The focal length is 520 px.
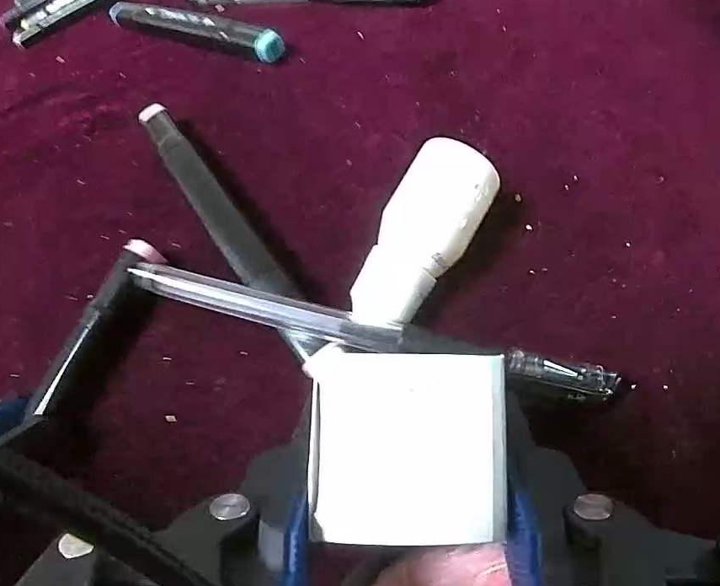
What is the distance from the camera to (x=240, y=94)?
21.9cm

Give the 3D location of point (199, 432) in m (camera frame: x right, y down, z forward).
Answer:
(-0.052, 0.044, 0.157)

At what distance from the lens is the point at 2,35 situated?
0.340 metres

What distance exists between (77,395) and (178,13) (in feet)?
0.669

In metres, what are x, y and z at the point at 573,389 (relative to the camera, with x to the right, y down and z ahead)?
(0.058, 0.027, 0.132)

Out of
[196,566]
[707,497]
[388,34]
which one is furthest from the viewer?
[388,34]

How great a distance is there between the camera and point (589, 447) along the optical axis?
13.1cm

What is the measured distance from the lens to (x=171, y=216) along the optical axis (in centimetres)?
19.7

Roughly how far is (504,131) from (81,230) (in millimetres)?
182

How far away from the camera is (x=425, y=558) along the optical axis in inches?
4.12

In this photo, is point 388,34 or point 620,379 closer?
point 620,379

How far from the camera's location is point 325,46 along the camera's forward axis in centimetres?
22.1

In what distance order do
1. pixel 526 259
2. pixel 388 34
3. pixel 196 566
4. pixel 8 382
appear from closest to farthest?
pixel 196 566 < pixel 526 259 < pixel 8 382 < pixel 388 34

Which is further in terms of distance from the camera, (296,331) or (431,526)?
(296,331)

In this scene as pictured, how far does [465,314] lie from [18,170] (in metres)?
0.251

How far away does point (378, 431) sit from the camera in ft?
0.313

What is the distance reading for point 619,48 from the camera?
7.41 inches

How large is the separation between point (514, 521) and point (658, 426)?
2.90 inches

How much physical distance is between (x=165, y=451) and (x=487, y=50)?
0.655 feet

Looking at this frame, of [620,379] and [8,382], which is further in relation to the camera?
[8,382]

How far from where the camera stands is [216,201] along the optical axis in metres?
0.179

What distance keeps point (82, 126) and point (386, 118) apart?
6.61 inches

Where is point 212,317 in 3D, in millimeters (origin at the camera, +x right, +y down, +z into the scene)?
(-51, 8, 173)
